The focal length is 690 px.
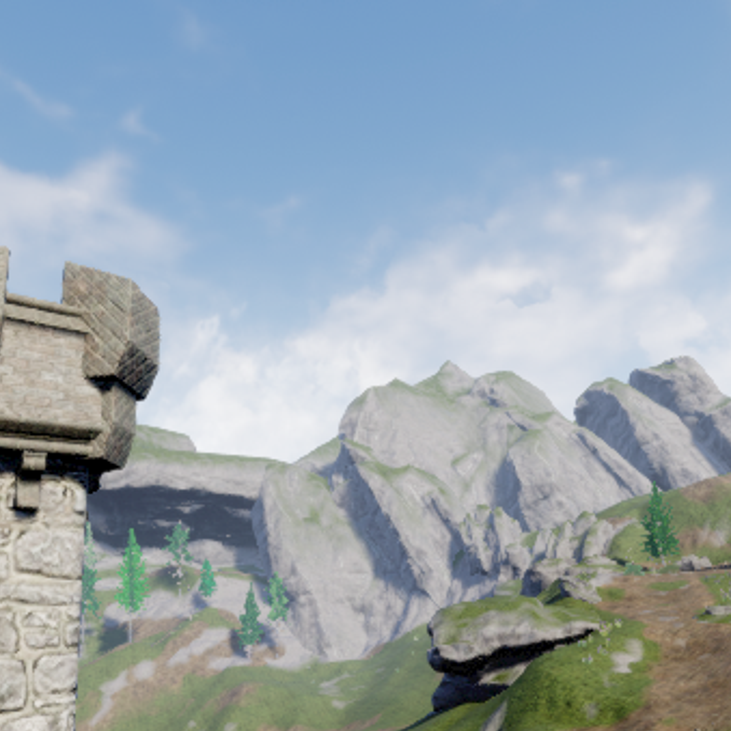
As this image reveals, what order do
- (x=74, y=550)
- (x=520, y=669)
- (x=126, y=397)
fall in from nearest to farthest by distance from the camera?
(x=74, y=550) → (x=126, y=397) → (x=520, y=669)

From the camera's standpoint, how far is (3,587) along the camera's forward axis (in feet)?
34.7

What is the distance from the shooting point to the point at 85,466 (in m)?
12.0

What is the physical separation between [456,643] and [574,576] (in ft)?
53.3

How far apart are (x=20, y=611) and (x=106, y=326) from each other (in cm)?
470

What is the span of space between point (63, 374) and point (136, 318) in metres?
1.57

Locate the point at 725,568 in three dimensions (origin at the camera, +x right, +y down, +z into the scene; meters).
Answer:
(35.06, 19.80, 63.82)

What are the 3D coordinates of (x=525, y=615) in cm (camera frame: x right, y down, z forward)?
(1260, 1963, 5226)

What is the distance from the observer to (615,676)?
39878mm

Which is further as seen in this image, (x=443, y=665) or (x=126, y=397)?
(x=443, y=665)

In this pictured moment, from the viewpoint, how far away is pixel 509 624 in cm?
5189

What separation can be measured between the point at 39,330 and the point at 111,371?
50.4 inches

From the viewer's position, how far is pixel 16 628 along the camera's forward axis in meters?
10.5

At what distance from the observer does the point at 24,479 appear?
36.6 ft

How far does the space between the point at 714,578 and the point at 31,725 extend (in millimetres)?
63878

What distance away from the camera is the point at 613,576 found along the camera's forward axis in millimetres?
65883

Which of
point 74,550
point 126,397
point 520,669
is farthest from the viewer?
point 520,669

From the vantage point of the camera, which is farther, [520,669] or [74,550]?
[520,669]

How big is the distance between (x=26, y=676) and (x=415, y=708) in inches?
2832

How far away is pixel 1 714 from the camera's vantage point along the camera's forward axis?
9999 mm

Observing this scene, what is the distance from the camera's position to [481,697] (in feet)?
169

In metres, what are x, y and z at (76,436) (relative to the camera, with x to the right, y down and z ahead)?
(-4.66, 1.21, 11.60)

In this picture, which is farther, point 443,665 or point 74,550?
point 443,665
